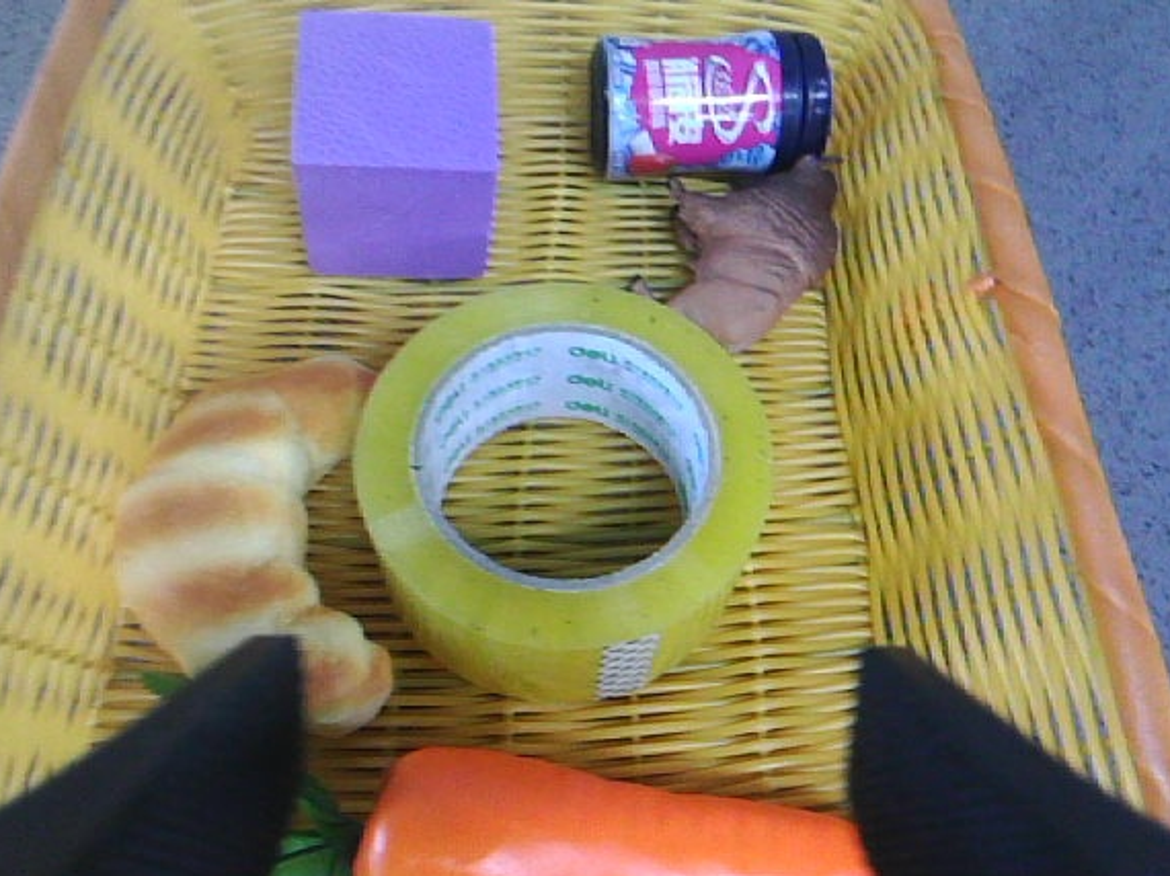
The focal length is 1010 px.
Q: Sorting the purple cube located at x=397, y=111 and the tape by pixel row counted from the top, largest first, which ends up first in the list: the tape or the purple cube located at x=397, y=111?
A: The tape.
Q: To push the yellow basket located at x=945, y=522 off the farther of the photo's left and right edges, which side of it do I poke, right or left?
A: Right.
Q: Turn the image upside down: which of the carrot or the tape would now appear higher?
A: The carrot.
